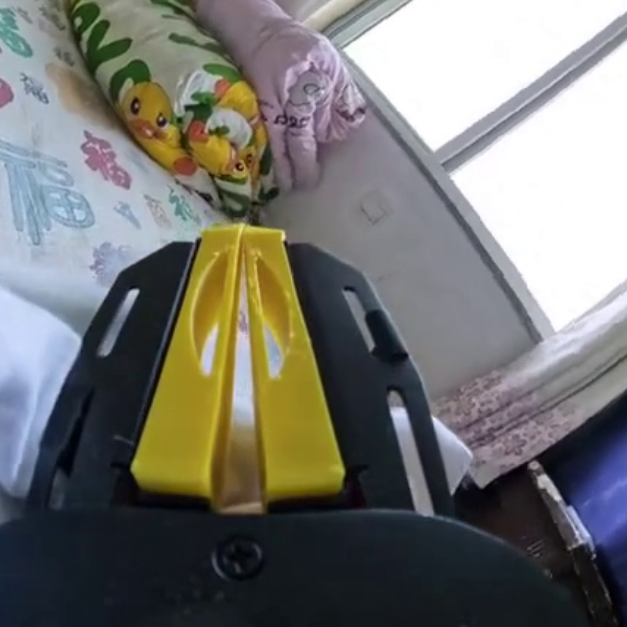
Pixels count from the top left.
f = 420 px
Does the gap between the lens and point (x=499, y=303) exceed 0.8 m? yes
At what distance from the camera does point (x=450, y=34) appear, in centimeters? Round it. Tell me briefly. Point (x=450, y=34) appears at a camera distance of 153 cm.
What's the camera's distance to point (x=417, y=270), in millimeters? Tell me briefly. The depth of point (x=417, y=270) is 1283 mm.
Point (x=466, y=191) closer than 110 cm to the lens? no
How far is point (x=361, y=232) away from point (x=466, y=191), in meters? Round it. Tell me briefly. Going straight from point (x=361, y=232) to point (x=466, y=191) covers 0.50 m.
